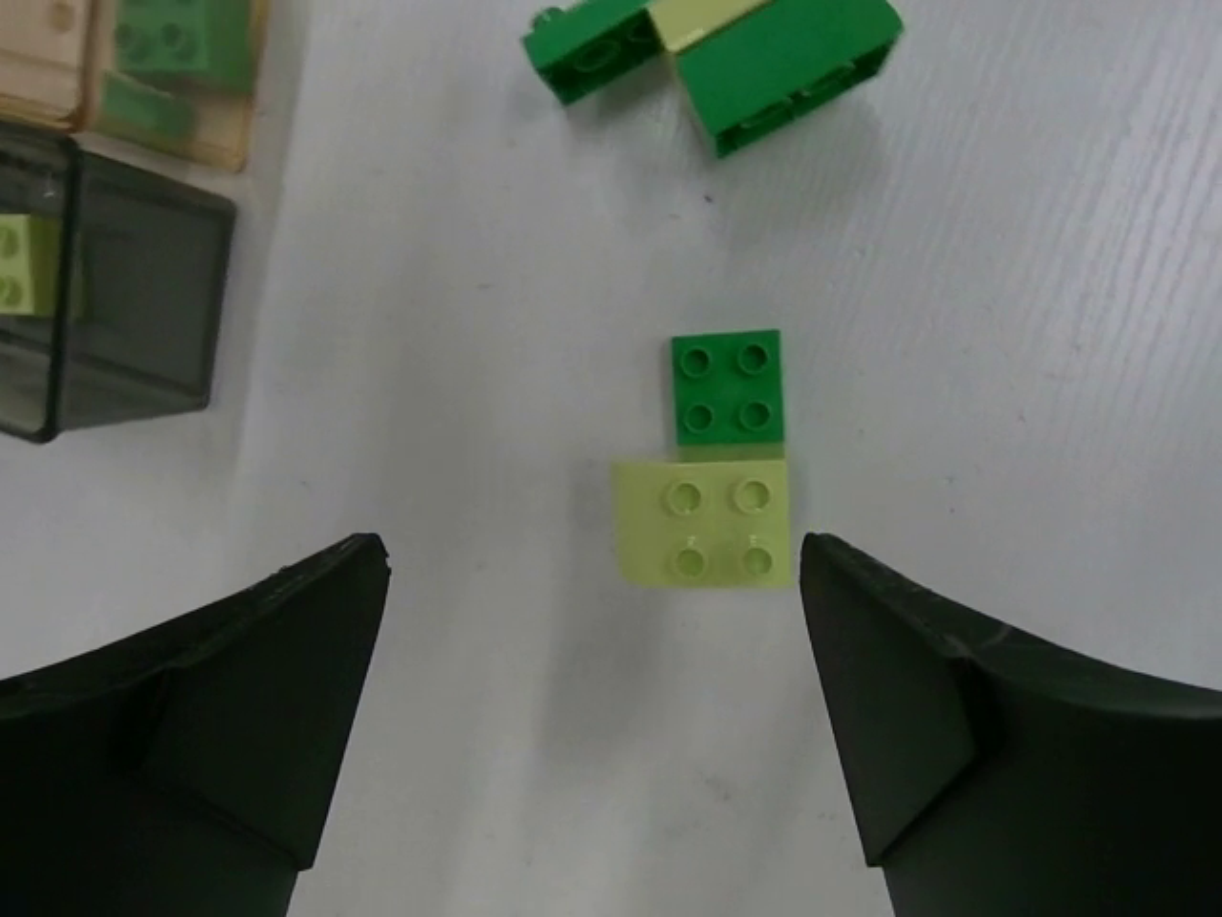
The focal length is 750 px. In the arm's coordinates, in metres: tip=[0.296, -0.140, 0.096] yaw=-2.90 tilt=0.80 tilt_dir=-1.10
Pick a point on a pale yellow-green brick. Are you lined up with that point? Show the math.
Pale yellow-green brick: at (697, 524)
Going straight down, the gripper lands at: (627, 515)
Gap right in the picture ≈ 0.017 m
Gap up in the picture ≈ 0.000 m
Picture right, in the arm's axes = (cos(yaw), sin(yaw)) = (cos(-2.90), sin(-2.90)) = (-0.971, -0.239)
Picture up, in the arm's axes = (-sin(yaw), cos(yaw)) = (0.239, -0.971)
Move = gap right * picture right + gap up * picture up = 0.017 * (-0.971, -0.239) + 0.000 * (0.239, -0.971) = (-0.017, -0.004) m
Target = tip + move = (0.296, -0.140) + (-0.017, -0.004) = (0.279, -0.144) m
Distance to move = sqrt((-0.017)^2 + (-0.004)^2) = 0.017 m
Lined up (within 0.02 m)? 0.017 < 0.02, so yes
